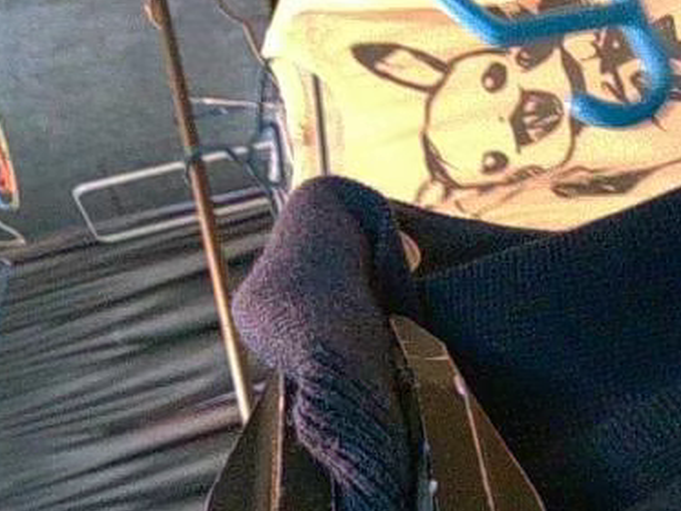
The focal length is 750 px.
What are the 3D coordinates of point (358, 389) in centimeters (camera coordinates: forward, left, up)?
(7.3, -0.2, -1.3)

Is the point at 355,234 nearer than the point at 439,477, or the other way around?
the point at 439,477

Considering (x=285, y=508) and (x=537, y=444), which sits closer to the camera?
(x=285, y=508)

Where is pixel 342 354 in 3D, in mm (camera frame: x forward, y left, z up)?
(76, 0, -10)

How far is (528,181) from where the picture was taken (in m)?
0.85

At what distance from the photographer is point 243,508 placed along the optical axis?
0.219 feet

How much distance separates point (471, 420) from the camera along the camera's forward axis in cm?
7.6

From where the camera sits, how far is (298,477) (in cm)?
6.9

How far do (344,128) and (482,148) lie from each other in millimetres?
156

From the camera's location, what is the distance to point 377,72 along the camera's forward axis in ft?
2.62

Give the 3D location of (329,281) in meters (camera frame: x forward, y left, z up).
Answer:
(0.089, 0.001, -0.003)

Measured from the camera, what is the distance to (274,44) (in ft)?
2.54

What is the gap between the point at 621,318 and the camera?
0.10 metres

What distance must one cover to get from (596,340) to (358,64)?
72.4 centimetres

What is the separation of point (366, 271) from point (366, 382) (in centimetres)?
2.6

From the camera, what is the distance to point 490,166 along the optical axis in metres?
0.84

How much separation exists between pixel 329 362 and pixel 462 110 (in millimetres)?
777

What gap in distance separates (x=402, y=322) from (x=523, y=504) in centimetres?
2.8

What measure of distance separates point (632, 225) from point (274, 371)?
53 mm

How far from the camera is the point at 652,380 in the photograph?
0.10 metres

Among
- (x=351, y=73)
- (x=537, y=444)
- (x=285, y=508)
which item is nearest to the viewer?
(x=285, y=508)

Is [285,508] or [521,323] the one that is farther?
[521,323]

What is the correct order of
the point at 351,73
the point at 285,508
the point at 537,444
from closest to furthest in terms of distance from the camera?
1. the point at 285,508
2. the point at 537,444
3. the point at 351,73
